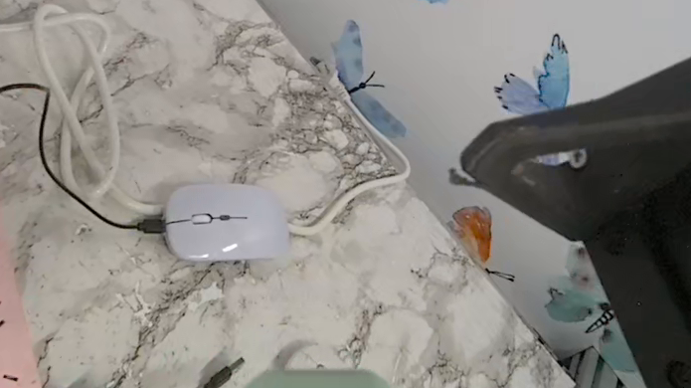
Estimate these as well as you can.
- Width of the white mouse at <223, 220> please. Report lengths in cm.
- 5.6 centimeters
